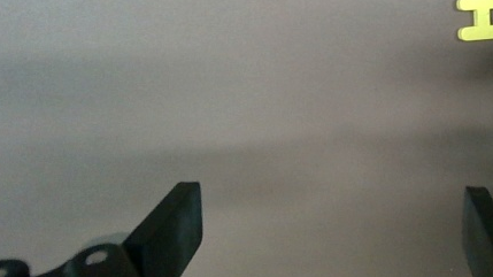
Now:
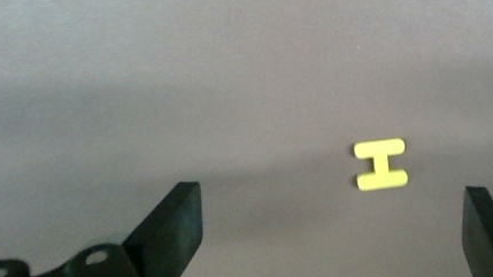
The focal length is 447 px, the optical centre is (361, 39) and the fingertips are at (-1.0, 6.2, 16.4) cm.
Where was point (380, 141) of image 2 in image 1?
out of view
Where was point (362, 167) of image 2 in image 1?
[464, 19]
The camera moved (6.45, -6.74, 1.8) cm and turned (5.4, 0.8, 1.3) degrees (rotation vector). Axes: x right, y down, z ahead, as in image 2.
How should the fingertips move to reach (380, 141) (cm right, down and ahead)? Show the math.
Same point in image 1: out of view, so can't triangulate
Depth: about 28.0 cm
Right of the camera = (x - centre x) * depth / focal length = (380 - 361) * 28.0 / 447 = 1.2 cm
Down from the camera = (y - centre y) * depth / focal length = (141 - 39) * 28.0 / 447 = 6.4 cm
Offset = (right, down, depth) - fingertips = (1.2, 6.4, 28.0) - (-1.0, 6.2, 16.4) = (2.2, 0.2, 11.6) cm
Between the fingers? no
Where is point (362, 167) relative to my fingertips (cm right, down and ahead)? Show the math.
Same point in image 1: (464, 19)
Lens distortion: small
Corrected for the turn = (464, 19) rotated by (-5.4, -0.8, -1.3) degrees = (457, 59)
Parallax in y = 59 - 167 = -108 px
Pixels from centre = 59 - 39 = 20 px
Depth = (focal length * move down - pixels from centre * move ahead) / parallax = (447 * (-6.74) - 20 * 1.8) / (-108) = (-3012.78 - 36) / (-108) = -3048.78 / (-108) = 28.2 cm
Right of the camera = (x - centre x) * depth / focal length = (362 - 361) * 28.2 / 447 = 0.1 cm
Down from the camera = (y - centre y) * depth / focal length = (167 - 39) * 28.2 / 447 = 8.1 cm
Offset = (right, down, depth) - fingertips = (0.1, 8.1, 28.2) - (-1.0, 6.2, 16.4) = (1.1, 1.9, 11.8) cm
Between the fingers? no
